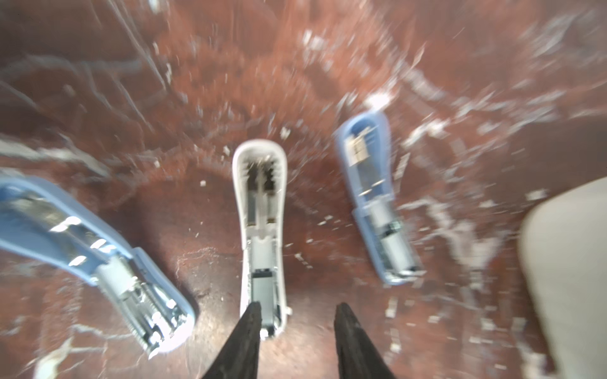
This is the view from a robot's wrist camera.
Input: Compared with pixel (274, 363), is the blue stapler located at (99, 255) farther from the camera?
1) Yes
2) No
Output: 2)
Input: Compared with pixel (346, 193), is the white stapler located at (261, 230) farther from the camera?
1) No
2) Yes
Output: 1)
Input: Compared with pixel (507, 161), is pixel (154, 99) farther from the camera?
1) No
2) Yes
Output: 1)
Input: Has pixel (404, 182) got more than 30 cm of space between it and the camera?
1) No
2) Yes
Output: 1)
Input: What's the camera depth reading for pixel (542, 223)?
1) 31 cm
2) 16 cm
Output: 2)
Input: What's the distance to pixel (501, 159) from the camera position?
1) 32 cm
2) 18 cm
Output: 2)
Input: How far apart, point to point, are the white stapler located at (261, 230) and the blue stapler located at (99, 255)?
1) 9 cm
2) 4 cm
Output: 1)
